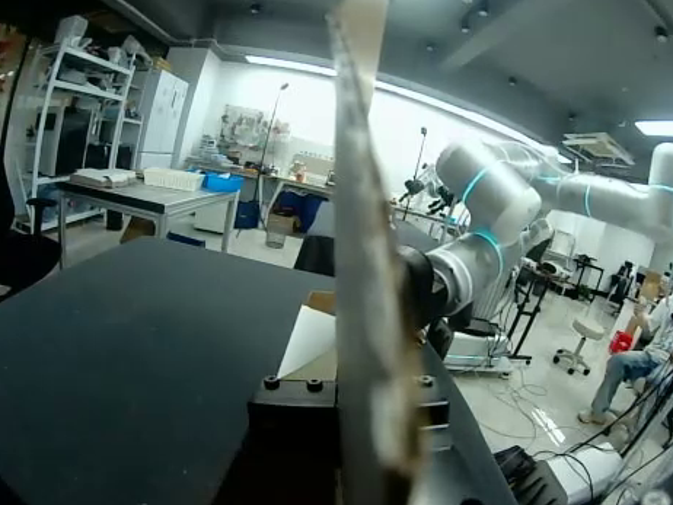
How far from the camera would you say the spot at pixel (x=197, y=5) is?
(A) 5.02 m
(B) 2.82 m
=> (B)
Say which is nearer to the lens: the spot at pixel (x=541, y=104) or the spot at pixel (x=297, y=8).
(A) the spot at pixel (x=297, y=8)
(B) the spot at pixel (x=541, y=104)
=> (A)
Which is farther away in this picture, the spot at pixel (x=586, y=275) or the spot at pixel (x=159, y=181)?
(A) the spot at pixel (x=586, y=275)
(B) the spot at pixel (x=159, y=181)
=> (A)
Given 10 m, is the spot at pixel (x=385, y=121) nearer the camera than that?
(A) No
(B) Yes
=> (B)
